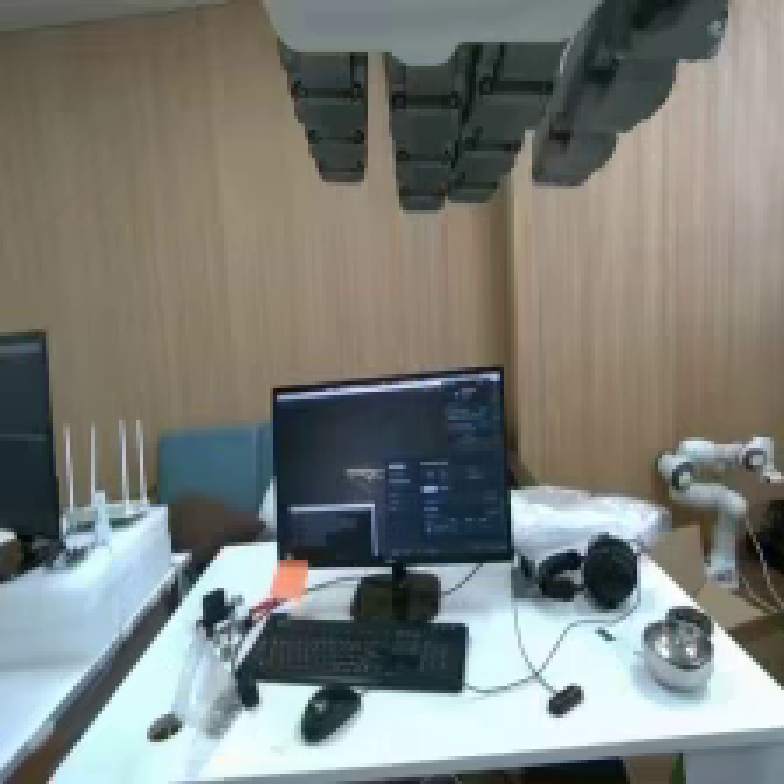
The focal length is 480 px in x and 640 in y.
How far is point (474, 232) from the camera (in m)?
2.67
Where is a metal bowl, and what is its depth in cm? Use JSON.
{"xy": [680, 656], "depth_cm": 81.2}
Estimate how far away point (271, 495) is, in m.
2.35
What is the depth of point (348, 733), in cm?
78.7
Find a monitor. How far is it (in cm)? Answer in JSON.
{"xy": [397, 474], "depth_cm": 109.1}
